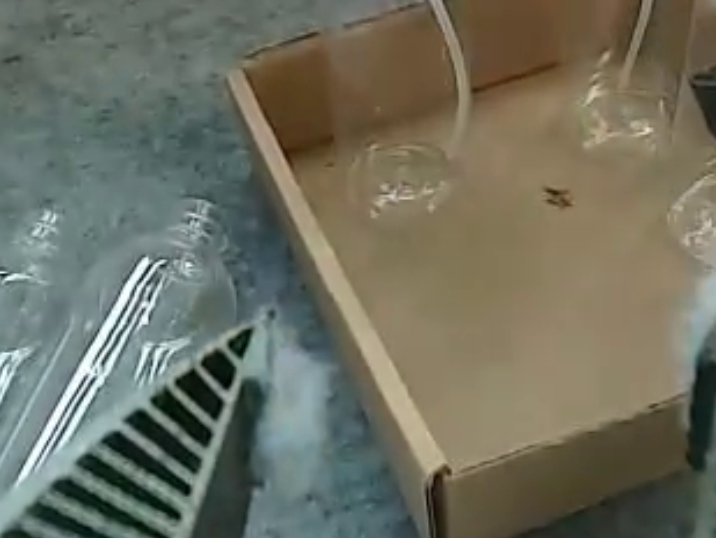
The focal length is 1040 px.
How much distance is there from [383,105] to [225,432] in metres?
0.21

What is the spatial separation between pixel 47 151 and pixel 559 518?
0.21 meters

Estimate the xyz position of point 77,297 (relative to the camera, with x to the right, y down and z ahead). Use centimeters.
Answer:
(-8.5, 0.9, 31.7)

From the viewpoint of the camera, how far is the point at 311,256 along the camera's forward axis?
26.6 centimetres

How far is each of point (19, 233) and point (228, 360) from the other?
0.23m

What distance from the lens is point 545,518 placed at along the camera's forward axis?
25.4cm

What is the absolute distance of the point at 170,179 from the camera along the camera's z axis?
34.7 cm

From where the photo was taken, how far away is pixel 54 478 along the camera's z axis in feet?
0.33

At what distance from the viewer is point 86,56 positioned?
39.4 centimetres

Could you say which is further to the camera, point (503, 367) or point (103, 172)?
point (103, 172)

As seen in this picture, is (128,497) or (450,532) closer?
(128,497)

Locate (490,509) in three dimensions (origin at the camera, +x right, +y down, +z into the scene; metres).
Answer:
(0.029, 0.053, 0.240)

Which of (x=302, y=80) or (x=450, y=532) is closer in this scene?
(x=450, y=532)

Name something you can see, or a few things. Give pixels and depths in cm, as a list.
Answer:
- cardboard box [615, 474]: 24.9 cm

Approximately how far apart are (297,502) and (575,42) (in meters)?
0.18

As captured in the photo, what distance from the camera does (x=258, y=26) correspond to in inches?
15.61

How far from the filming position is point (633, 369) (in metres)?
0.28

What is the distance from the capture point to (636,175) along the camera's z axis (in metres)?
0.33
